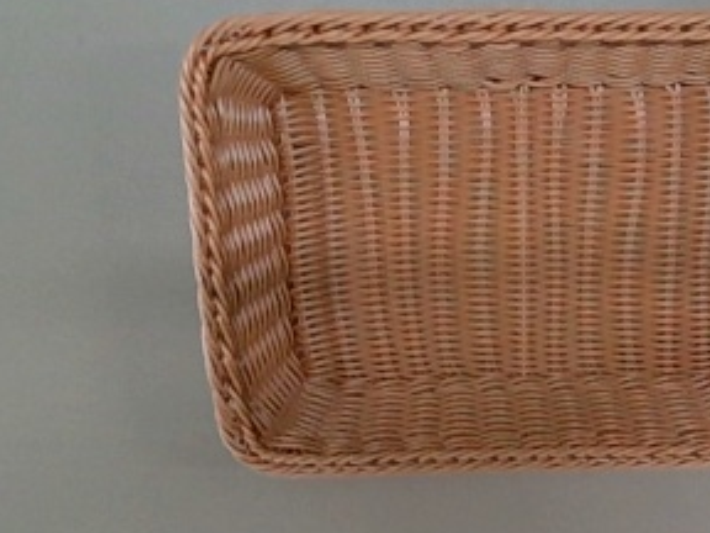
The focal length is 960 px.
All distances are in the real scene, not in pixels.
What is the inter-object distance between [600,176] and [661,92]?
0.189 ft

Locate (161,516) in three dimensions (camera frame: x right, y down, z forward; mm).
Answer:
(-118, 156, 616)

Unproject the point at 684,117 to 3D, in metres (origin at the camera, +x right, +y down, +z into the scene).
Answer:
(0.184, -0.084, 0.519)

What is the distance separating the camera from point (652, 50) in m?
0.482

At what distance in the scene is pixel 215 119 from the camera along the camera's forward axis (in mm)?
506

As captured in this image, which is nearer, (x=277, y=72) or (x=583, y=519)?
(x=277, y=72)

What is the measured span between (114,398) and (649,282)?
0.327 m

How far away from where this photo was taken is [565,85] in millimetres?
522

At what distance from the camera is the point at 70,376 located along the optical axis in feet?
1.973

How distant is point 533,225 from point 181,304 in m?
0.212

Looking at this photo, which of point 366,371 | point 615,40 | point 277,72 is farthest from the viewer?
point 366,371

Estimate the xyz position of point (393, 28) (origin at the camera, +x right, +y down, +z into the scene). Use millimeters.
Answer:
(20, -117, 478)

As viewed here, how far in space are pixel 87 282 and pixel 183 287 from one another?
0.055 metres

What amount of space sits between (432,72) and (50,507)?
357 mm

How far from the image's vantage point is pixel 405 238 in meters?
0.553

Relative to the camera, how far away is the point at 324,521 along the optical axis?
23.83 inches

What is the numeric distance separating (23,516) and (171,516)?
0.091 m

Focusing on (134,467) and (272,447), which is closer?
(272,447)

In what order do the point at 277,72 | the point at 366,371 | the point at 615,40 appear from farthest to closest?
the point at 366,371, the point at 277,72, the point at 615,40

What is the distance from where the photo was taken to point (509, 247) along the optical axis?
54.9 cm

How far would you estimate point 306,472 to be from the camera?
533mm

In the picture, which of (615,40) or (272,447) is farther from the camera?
(272,447)

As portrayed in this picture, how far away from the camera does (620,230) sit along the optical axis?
1.765ft
